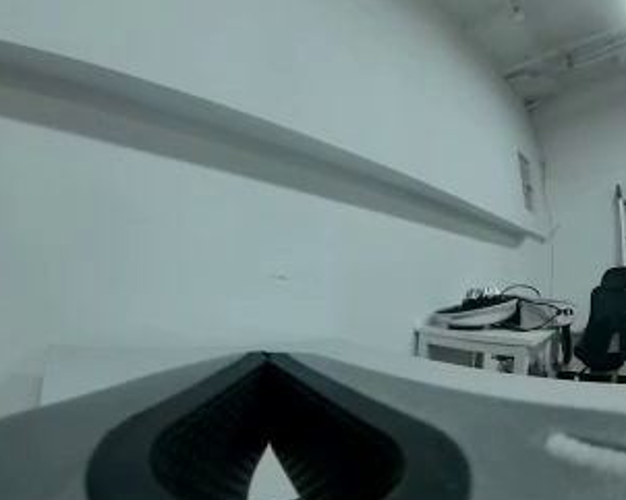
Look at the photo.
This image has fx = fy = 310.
farther from camera (the surface at 550,185 vs the surface at 357,279): The surface at 550,185
depth gap the surface at 469,129 vs the surface at 40,372: 1.26 m
the surface at 469,129 distance from the surface at 357,279: 1.32 m
the surface at 477,210 compared to the surface at 287,44, nearer: The surface at 287,44
the surface at 90,52 observed depth: 0.55 m
est. distance the surface at 477,210 to the surface at 287,44: 1.54 m
the surface at 90,52 to the surface at 550,185 dist: 4.00 m
